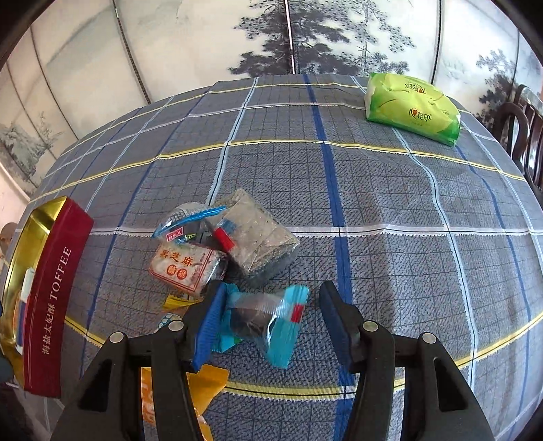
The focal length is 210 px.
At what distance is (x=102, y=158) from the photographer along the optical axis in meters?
0.291

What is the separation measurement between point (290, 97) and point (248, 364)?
34.1 cm

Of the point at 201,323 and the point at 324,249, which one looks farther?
the point at 324,249

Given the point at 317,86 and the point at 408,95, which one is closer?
the point at 408,95

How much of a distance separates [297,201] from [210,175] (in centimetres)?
9.3

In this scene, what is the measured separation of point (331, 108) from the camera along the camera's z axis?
0.259 m

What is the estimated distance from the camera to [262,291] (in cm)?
12.8

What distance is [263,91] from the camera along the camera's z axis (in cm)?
32.4

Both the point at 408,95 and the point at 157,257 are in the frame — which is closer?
the point at 157,257

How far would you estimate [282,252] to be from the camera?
115mm

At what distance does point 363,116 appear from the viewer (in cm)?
24.4

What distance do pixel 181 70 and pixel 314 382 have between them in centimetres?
74.2

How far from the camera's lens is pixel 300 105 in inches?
10.70

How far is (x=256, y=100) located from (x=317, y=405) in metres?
0.372

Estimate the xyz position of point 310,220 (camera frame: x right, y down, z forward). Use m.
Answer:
(0.029, 0.000, 0.156)

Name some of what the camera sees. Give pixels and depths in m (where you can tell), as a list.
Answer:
- teal-wrapped snack (268, 319): 0.096 m
- grey bar (257, 235): 0.121 m
- black sesame packet (187, 267): 0.117 m
- green tissue pack (412, 108): 0.187 m
- painted folding screen (305, 36)

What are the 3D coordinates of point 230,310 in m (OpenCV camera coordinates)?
(-0.022, 0.047, 0.102)

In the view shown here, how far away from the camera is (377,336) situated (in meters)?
0.065
